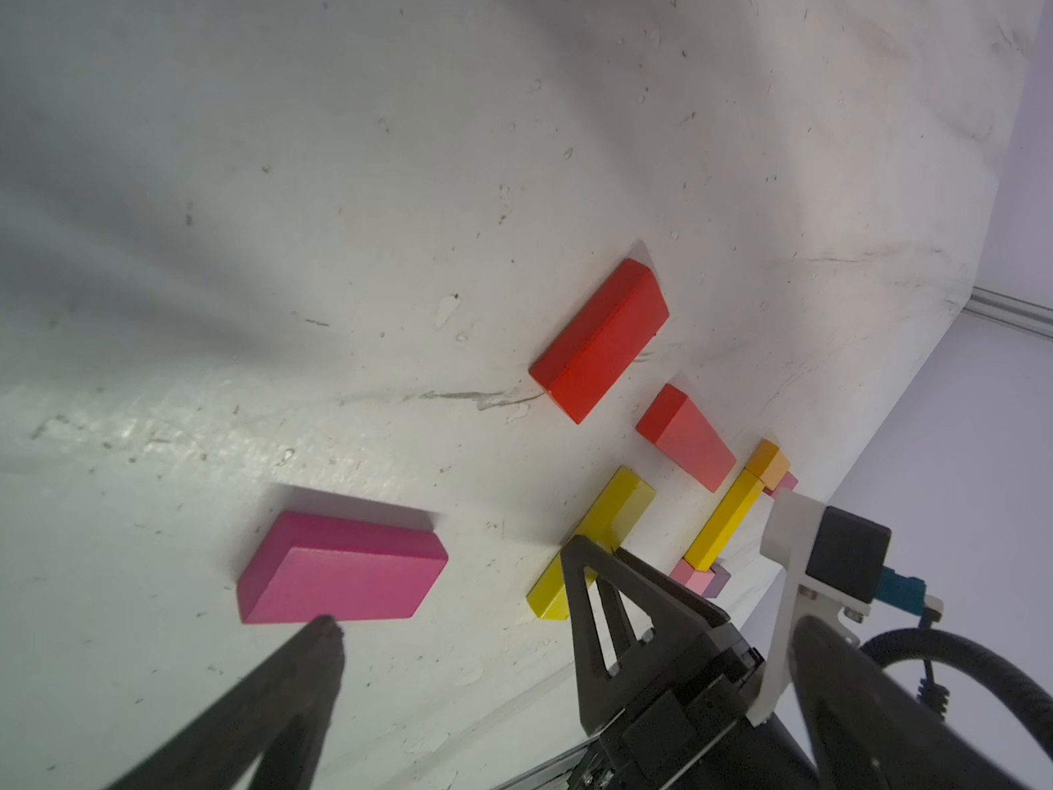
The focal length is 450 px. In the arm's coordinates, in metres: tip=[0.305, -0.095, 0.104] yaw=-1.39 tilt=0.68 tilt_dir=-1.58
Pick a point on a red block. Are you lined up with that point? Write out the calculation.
Red block: at (597, 346)
Where the gripper would land, going straight down: (409, 424)
Gap right in the picture ≈ 0.071 m
Gap up in the picture ≈ 0.010 m
Picture right, in the arm's axes = (cos(yaw), sin(yaw)) = (cos(-1.39), sin(-1.39)) = (0.180, -0.984)
Picture up, in the arm's axes = (-sin(yaw), cos(yaw)) = (0.984, 0.180)
Move = gap right × picture right + gap up × picture up = 0.071 × (0.180, -0.984) + 0.010 × (0.984, 0.180) = (0.023, -0.068) m
Target = tip + move = (0.305, -0.095) + (0.023, -0.068) = (0.328, -0.163) m
Distance to move = √(0.023² + (-0.068)²) = 0.072 m
Lined up (within 0.02 m)? 0.072 ≥ 0.02, so no
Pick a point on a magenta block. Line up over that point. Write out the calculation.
Magenta block: at (330, 566)
Where the gripper would land, going straight down: (409, 424)
Gap right in the picture ≈ -0.037 m
Gap up in the picture ≈ -0.026 m
Picture right, in the arm's axes = (cos(yaw), sin(yaw)) = (cos(-1.39), sin(-1.39)) = (0.180, -0.984)
Picture up, in the arm's axes = (-sin(yaw), cos(yaw)) = (0.984, 0.180)
Move = gap right × picture right + gap up × picture up = -0.037 × (0.180, -0.984) + (-0.026) × (0.984, 0.180) = (-0.032, 0.032) m
Target = tip + move = (0.305, -0.095) + (-0.032, 0.032) = (0.273, -0.063) m
Distance to move = √((-0.032)² + 0.032²) = 0.045 m
Lined up already (within 0.02 m)? 0.045 ≥ 0.02, so no
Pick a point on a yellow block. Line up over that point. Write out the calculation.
Yellow block: at (739, 499)
Where the gripper would land, going straight down: (409, 424)
Gap right in the picture ≈ 0.244 m
Gap up in the picture ≈ -0.192 m
Picture right, in the arm's axes = (cos(yaw), sin(yaw)) = (cos(-1.39), sin(-1.39)) = (0.180, -0.984)
Picture up, in the arm's axes = (-sin(yaw), cos(yaw)) = (0.984, 0.180)
Move = gap right × picture right + gap up × picture up = 0.244 × (0.180, -0.984) + (-0.192) × (0.984, 0.180) = (-0.145, -0.275) m
Target = tip + move = (0.305, -0.095) + (-0.145, -0.275) = (0.160, -0.370) m
Distance to move = √((-0.145)² + (-0.275)²) = 0.311 m
Lined up already (within 0.02 m)? 0.311 ≥ 0.02, so no
